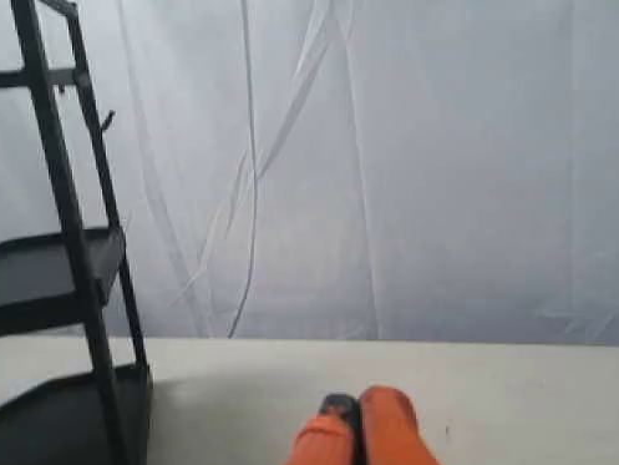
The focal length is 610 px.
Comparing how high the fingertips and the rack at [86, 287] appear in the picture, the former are lower.
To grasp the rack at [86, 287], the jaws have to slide left.
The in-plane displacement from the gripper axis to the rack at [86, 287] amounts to 0.188 meters left and 0.085 meters down.
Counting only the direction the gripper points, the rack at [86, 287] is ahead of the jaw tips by 0.297 meters.
